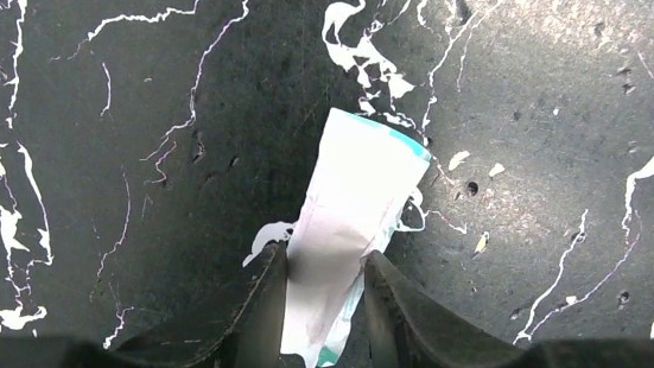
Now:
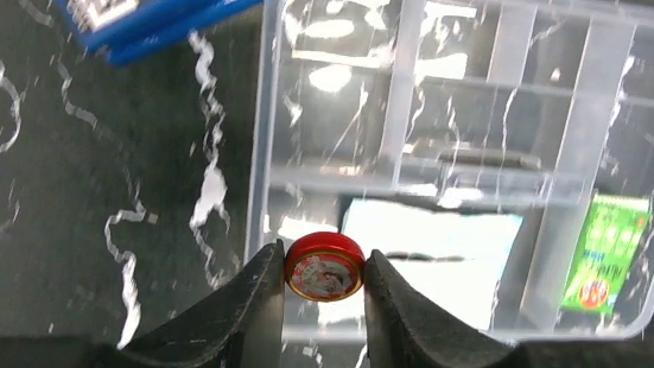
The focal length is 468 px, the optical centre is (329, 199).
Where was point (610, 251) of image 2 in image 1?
out of view
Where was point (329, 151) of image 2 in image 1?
out of view
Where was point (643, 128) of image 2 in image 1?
out of view
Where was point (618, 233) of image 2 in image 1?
out of view
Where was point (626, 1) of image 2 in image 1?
out of view
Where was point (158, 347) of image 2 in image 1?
on the gripper
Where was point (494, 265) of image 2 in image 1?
out of view
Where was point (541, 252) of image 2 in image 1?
out of view
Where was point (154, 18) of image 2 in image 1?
out of view
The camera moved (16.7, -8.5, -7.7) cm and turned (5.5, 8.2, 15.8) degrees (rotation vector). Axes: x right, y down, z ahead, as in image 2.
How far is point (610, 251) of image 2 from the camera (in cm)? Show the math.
In image 1: out of view, so can't triangulate
Depth ≈ 21.9 cm
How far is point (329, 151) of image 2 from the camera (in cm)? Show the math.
In image 1: out of view, so can't triangulate
Depth ≈ 21.0 cm
